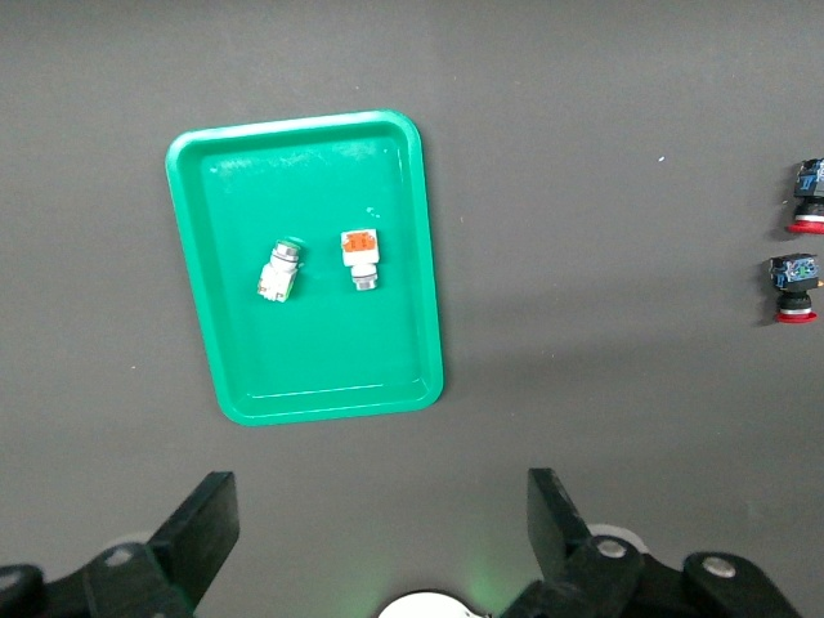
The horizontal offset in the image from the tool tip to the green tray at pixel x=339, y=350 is 0.08 metres to the left.
